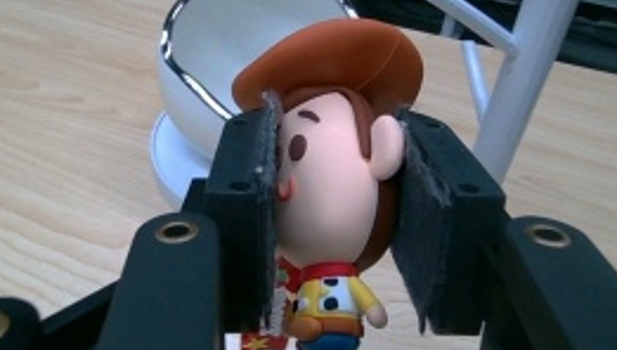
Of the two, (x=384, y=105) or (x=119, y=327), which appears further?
(x=384, y=105)

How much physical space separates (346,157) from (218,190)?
0.03 meters

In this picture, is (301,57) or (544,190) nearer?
(301,57)

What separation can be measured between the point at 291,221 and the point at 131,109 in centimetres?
34.0

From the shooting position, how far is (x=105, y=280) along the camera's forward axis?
288 millimetres

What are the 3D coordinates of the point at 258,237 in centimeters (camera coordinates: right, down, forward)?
(-0.7, 0.9, 7.7)

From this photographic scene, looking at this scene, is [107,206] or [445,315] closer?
[445,315]

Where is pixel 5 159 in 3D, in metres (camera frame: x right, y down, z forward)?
(-0.215, -0.011, 0.355)

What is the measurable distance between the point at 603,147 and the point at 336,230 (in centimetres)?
36.0

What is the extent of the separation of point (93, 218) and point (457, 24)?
152.6 centimetres

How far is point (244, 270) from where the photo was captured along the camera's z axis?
0.08 meters

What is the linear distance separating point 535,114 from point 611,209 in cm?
10.0

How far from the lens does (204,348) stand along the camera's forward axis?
0.05m

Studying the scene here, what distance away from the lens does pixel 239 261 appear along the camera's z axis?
0.08 m

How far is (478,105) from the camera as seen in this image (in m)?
0.26

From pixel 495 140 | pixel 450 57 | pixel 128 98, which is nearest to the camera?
pixel 495 140

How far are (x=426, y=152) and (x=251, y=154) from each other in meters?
0.03

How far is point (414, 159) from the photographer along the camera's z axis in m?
0.09

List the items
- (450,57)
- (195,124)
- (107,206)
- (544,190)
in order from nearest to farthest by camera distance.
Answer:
1. (195,124)
2. (107,206)
3. (544,190)
4. (450,57)

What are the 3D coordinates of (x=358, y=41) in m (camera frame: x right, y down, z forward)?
(0.010, -0.026, 0.100)

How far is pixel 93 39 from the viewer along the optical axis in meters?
0.48

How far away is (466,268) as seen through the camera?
0.260 ft

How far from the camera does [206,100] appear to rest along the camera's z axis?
27.1cm
